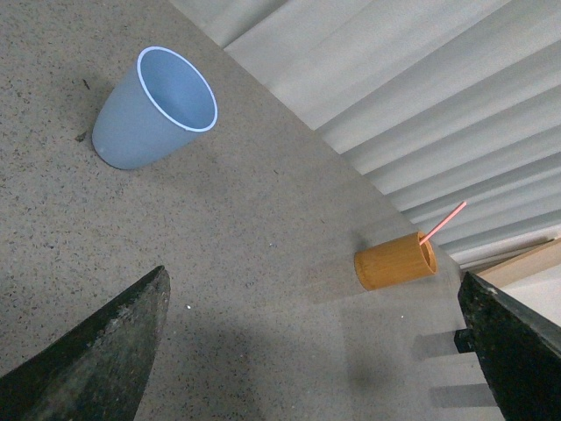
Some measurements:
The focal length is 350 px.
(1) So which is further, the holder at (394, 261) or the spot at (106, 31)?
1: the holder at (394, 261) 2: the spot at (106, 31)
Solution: 1
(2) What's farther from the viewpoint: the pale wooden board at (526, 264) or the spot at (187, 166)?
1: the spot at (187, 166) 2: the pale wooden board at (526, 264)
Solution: 2
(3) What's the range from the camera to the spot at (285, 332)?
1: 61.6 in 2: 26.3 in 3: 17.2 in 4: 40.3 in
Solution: 3
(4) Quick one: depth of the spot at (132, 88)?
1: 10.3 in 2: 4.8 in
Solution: 1
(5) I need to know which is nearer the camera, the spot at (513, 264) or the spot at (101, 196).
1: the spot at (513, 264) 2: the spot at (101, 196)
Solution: 2
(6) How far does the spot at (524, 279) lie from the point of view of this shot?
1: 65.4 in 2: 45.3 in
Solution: 2
